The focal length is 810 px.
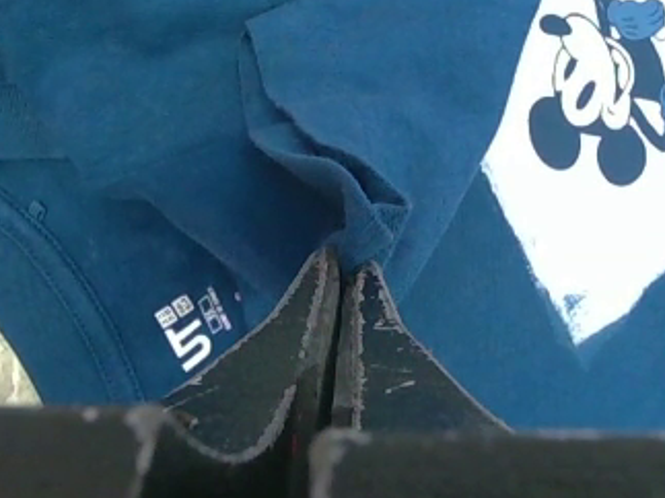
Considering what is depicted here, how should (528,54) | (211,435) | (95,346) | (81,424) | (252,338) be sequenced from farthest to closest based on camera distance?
1. (528,54)
2. (95,346)
3. (252,338)
4. (211,435)
5. (81,424)

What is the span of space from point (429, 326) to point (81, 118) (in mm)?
134

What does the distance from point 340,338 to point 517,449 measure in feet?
0.247

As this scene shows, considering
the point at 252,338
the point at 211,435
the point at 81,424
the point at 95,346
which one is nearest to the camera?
the point at 81,424

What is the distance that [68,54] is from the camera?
228 millimetres

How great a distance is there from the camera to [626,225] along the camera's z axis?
1.044ft

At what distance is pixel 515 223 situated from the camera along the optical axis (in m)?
0.299

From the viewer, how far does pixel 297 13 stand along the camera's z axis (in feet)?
0.817

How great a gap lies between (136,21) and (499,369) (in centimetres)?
17.1

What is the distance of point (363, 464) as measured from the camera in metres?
0.033

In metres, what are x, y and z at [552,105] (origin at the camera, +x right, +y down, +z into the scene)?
(0.086, -0.056, 0.307)

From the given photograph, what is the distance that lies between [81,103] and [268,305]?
0.080m

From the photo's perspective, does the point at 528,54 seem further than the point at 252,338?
Yes

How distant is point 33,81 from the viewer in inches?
8.84

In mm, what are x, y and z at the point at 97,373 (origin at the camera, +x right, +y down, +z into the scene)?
(-66, 35, 236)

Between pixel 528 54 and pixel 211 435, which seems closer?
pixel 211 435

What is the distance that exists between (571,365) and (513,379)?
0.027m

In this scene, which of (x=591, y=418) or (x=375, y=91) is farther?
(x=591, y=418)

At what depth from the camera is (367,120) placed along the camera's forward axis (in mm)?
237

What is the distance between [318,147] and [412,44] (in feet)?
0.178

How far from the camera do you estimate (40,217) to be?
0.756 ft

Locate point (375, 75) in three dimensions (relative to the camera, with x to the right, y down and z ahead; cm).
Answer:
(1.4, -5.4, 24.7)

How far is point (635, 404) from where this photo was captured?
313 millimetres
